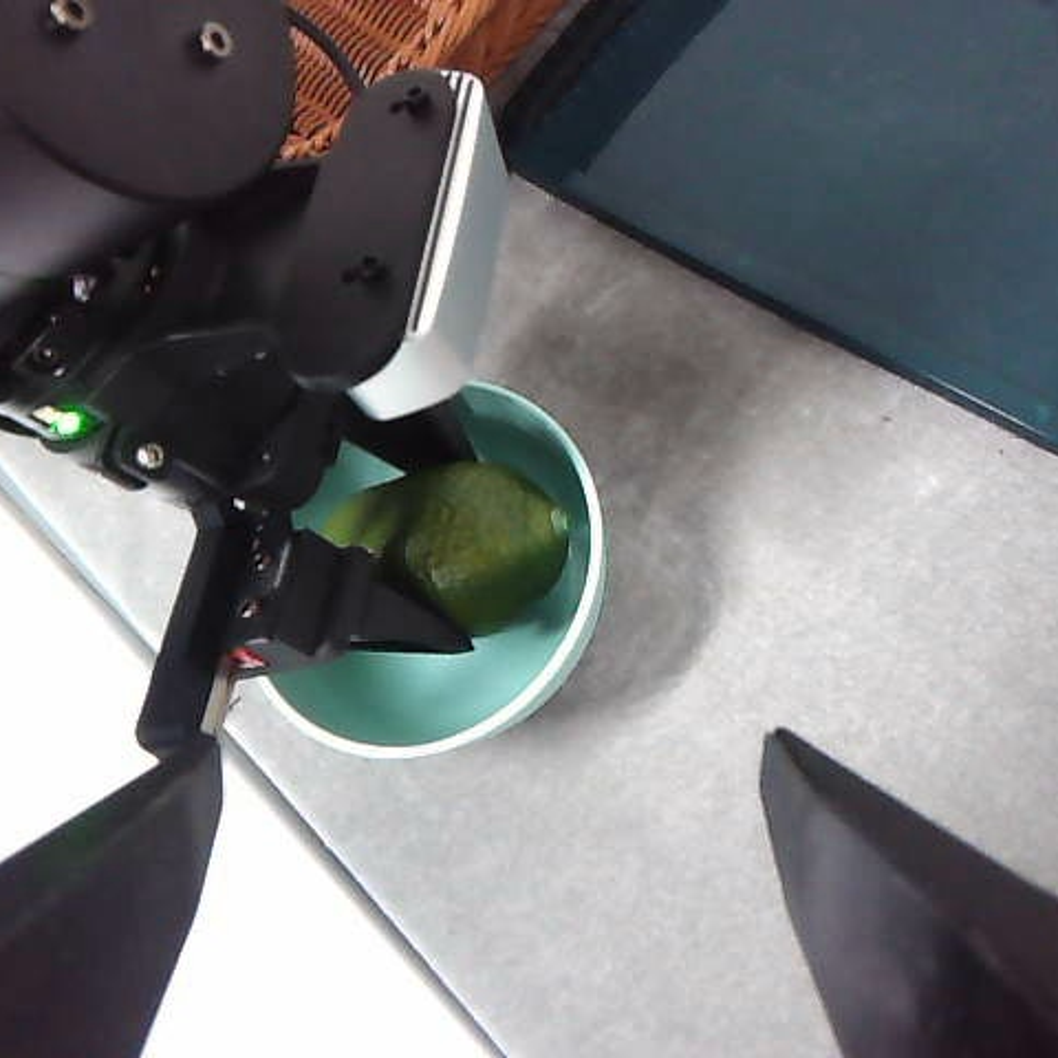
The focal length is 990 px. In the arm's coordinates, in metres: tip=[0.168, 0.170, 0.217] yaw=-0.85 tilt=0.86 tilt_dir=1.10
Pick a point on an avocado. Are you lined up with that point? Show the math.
Avocado: pixel (470, 541)
Where the gripper would land, going straight down: (749, 878)
Offset right in the picture ≈ -0.057 m
Offset up in the picture ≈ 0.083 m
Picture right, in the arm's axes = (cos(yaw), sin(yaw)) = (cos(-0.85), sin(-0.85)) = (0.660, -0.751)
Picture up, in the arm's axes = (-sin(yaw), cos(yaw)) = (0.751, 0.660)
Move = offset right × picture right + offset up × picture up = -0.057 × (0.660, -0.751) + 0.083 × (0.751, 0.660) = (0.025, 0.098) m
Goal = tip + move = (0.168, 0.170) + (0.025, 0.098) = (0.193, 0.268) m
Length of the move = √(0.025² + 0.098²) = 0.101 m
Lined up (within 0.02 m)? 0.101 ≥ 0.02, so no
